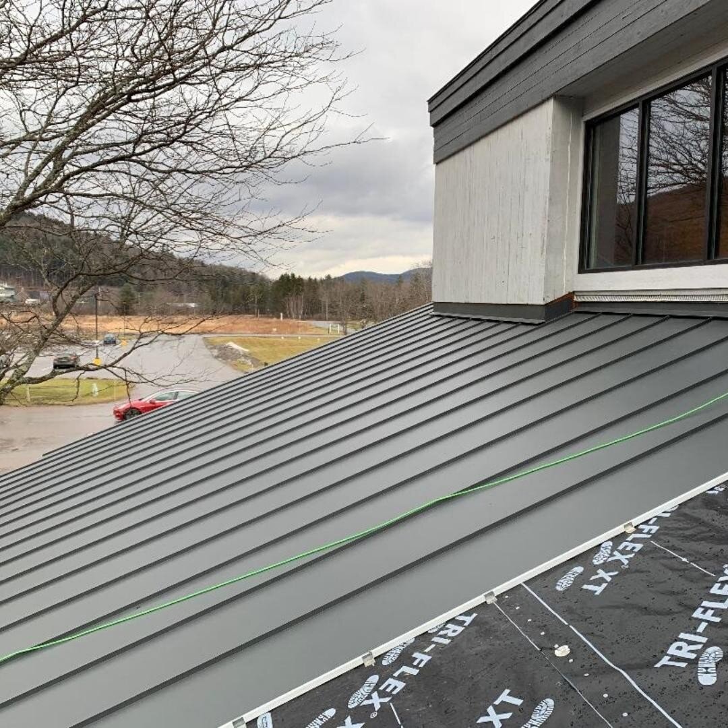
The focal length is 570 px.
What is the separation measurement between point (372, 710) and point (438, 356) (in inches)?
170

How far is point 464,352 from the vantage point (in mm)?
5473

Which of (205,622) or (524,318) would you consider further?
(524,318)

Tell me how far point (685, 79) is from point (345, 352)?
4.66 m

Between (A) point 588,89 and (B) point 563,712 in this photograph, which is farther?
(A) point 588,89

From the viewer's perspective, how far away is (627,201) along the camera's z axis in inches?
190

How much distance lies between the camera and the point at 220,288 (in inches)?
390

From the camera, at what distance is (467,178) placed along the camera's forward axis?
6.93 m

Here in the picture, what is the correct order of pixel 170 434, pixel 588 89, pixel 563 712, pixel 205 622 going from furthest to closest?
pixel 170 434
pixel 588 89
pixel 205 622
pixel 563 712

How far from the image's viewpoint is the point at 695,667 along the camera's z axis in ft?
4.42

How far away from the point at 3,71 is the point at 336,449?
6.16m

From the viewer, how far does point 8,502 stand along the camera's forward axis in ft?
19.5

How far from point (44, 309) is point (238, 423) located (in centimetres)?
759

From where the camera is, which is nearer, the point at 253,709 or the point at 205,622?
the point at 253,709

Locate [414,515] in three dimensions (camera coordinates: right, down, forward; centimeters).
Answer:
(23, 68, 256)

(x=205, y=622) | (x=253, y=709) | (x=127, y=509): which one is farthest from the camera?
(x=127, y=509)

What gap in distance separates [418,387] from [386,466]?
1.53m

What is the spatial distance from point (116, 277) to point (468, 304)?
6490 mm

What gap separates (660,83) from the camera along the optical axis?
4328mm

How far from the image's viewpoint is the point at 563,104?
204 inches

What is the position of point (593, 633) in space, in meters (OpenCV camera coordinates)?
(0.61, 0.72, 1.52)

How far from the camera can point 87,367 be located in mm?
10758

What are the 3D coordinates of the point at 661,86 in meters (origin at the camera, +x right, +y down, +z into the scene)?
(2.27, -2.12, 4.33)
